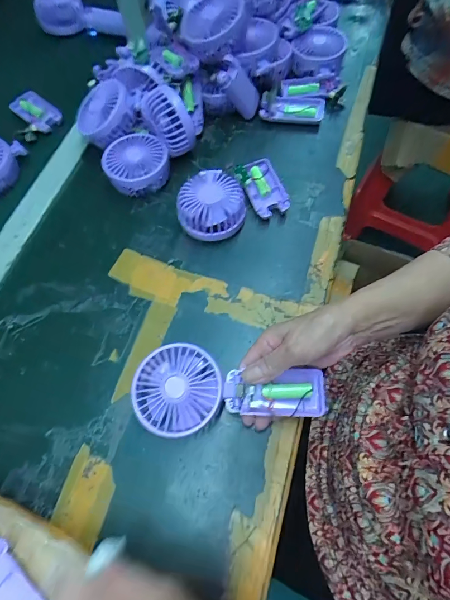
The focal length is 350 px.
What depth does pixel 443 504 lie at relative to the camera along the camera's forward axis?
23.6 cm

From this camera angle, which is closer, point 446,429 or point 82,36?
point 446,429

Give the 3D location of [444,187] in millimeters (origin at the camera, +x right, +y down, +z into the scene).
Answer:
(917, -471, 1446)

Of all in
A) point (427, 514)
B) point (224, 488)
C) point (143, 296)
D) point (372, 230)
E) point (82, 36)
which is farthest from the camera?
point (372, 230)

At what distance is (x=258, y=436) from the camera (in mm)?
347

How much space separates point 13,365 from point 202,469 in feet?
0.81

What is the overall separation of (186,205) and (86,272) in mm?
157

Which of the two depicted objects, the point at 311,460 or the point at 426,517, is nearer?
the point at 426,517

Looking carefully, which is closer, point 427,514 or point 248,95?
point 427,514

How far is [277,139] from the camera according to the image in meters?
0.53

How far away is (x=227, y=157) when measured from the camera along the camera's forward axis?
52.7cm

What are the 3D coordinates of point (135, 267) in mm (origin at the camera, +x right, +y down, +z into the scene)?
(-115, -41, 445)

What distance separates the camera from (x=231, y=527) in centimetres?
31.8

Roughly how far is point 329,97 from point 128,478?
596 mm

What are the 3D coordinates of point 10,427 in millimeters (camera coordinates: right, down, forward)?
(-228, 136, 369)

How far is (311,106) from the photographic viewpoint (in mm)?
538

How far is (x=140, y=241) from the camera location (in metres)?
0.46

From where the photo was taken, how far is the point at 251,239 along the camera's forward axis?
1.553ft

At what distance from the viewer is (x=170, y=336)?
0.41 metres

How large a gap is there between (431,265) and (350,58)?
0.42m

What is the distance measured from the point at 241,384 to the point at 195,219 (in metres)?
0.22

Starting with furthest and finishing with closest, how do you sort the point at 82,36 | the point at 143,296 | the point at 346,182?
the point at 82,36 > the point at 346,182 > the point at 143,296

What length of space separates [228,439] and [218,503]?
0.06 meters
